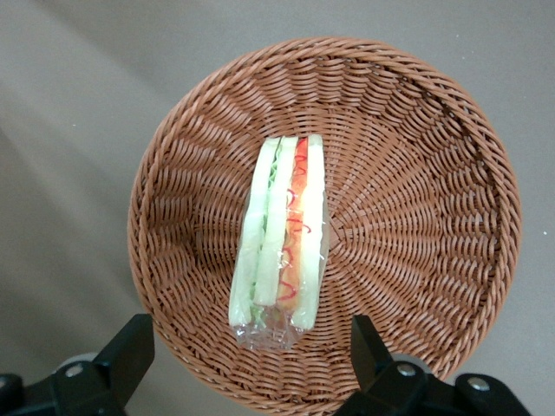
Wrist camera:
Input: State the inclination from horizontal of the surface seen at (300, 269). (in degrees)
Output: 41 degrees
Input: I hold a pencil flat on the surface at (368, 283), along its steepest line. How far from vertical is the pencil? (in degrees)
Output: 87 degrees
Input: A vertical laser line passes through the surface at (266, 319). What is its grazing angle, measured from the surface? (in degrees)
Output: 81 degrees
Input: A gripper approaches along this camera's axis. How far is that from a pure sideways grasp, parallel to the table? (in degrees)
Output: 83 degrees
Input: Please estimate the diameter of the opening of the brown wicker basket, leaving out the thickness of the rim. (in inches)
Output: 10.7 inches
